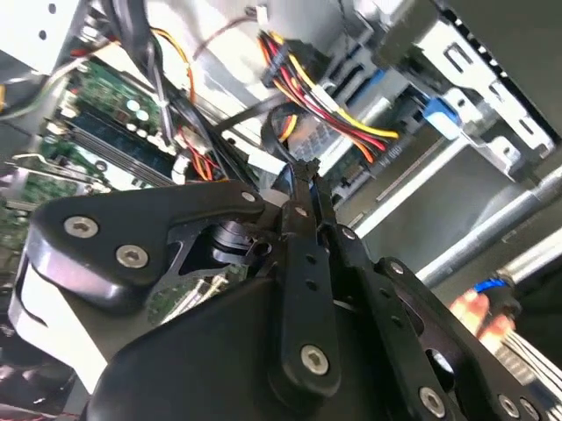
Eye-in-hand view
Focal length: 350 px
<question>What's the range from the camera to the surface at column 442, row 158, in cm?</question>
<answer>16.3 cm</answer>
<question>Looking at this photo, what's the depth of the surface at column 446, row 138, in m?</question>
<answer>0.161 m</answer>
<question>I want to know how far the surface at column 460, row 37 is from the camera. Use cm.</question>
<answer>11.9 cm</answer>
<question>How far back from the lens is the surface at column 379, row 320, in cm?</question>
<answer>8.1 cm</answer>
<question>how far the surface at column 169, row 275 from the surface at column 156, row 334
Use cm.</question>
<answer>3.3 cm</answer>
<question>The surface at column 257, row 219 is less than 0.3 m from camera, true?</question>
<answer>yep</answer>
